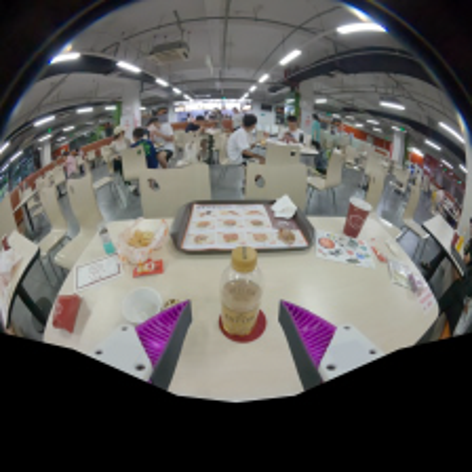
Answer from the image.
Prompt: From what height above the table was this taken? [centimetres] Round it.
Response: The camera is at 32 centimeters.

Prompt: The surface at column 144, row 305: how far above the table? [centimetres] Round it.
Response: Its height is 2 centimeters.

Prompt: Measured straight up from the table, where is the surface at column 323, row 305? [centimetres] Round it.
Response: It's 0 centimeters up.

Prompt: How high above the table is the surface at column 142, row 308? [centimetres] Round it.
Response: Its height is 2 centimeters.

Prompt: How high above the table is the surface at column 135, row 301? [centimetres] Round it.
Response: It's 4 centimeters up.

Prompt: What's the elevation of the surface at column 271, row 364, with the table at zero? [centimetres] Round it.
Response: Its height is 0 centimeters.

